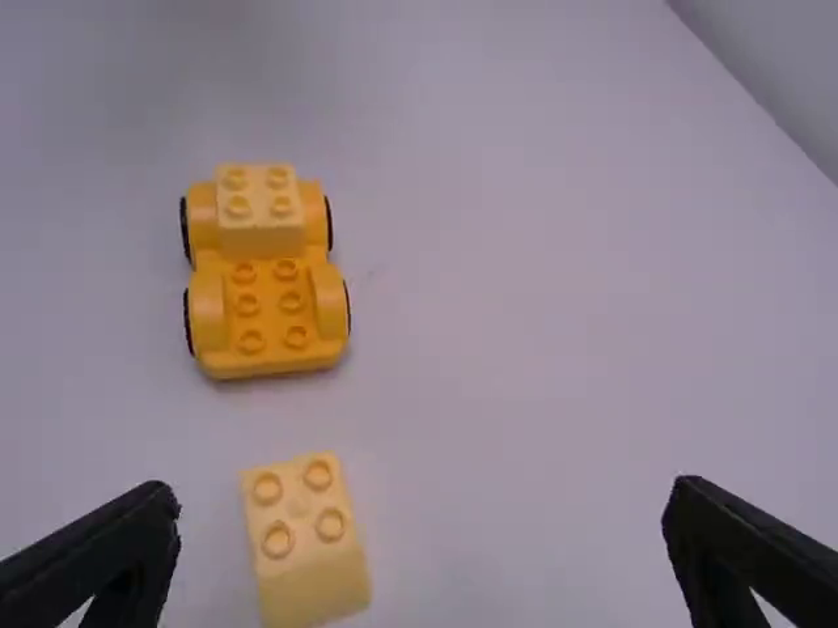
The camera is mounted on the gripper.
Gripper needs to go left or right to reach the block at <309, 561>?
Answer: Left!
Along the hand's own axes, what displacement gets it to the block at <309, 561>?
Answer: Left by 3.4 cm; down by 5.8 cm; forward by 3.5 cm
